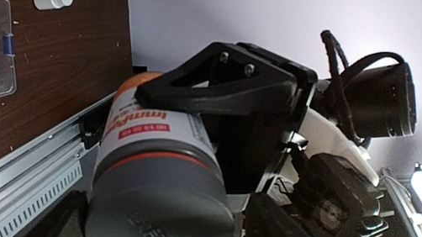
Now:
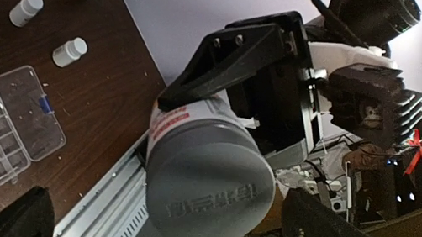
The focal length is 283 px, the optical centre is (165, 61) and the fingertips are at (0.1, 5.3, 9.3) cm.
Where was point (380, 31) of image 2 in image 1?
[373, 126]
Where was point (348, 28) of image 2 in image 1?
[351, 115]
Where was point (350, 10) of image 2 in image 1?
[356, 91]
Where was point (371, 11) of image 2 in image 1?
[376, 103]
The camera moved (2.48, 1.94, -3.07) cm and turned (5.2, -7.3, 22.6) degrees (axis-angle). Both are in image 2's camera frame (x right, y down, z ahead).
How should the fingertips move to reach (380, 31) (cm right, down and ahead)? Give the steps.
Match in image 1: (373, 126)
Lens distortion: too large to triangulate
Estimated depth ≈ 17.4 cm
Right of the camera ≈ 16.5 cm
Down from the camera ≈ -2.3 cm
From the fingertips = (right, down, depth) - fingertips = (16.5, -2.3, 17.4) - (0.1, 5.3, 9.3) = (16.4, -7.6, 8.1) cm
Would closing now pinch that exact spot? no
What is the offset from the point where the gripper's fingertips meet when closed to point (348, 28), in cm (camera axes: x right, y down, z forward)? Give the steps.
Match in image 1: (351, 115)
Lens distortion: too large to triangulate
Estimated depth ≈ 19.3 cm
Right of the camera ≈ 14.6 cm
Down from the camera ≈ -2.7 cm
From the fingertips = (right, down, depth) - fingertips = (14.6, -2.7, 19.3) - (0.1, 5.3, 9.3) = (14.5, -8.0, 10.0) cm
Would closing now pinch that exact spot? no
